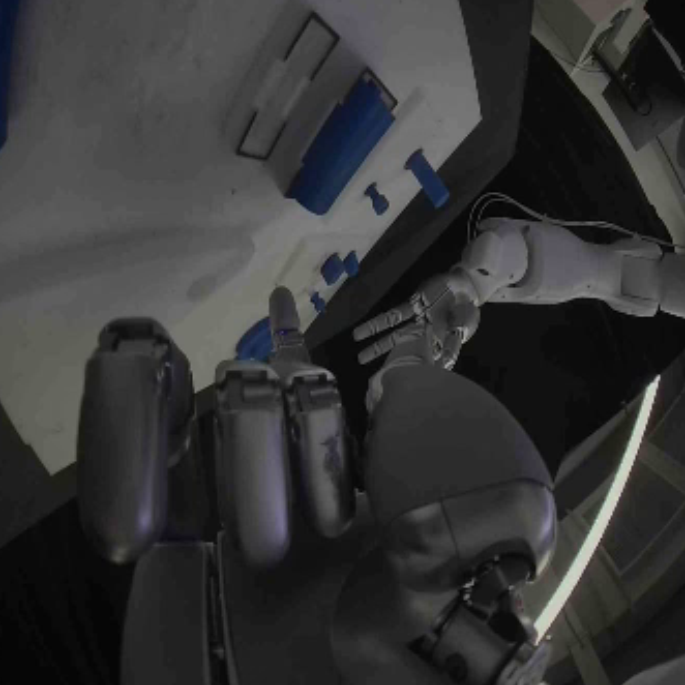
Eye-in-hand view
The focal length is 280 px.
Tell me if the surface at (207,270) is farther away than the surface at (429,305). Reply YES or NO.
NO
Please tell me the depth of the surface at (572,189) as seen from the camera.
92.6cm
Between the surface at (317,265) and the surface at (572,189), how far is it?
134.4cm
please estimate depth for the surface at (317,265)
27.8cm
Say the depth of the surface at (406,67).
13.4cm
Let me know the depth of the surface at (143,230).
10.9cm
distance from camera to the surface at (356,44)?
10.3cm
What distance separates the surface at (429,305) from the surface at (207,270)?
28.9cm
